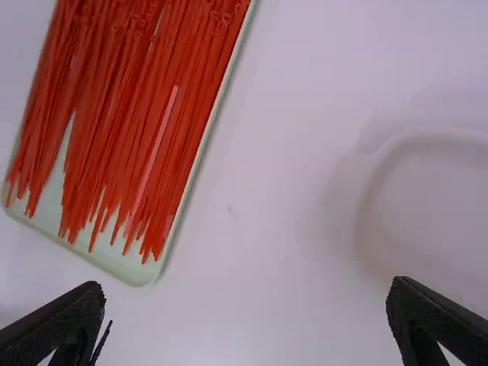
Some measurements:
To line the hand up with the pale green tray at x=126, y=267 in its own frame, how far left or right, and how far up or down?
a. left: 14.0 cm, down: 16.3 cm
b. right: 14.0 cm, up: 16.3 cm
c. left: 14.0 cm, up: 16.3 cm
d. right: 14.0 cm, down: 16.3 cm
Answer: a
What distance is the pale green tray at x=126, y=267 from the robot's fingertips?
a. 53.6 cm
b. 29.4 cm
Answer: b
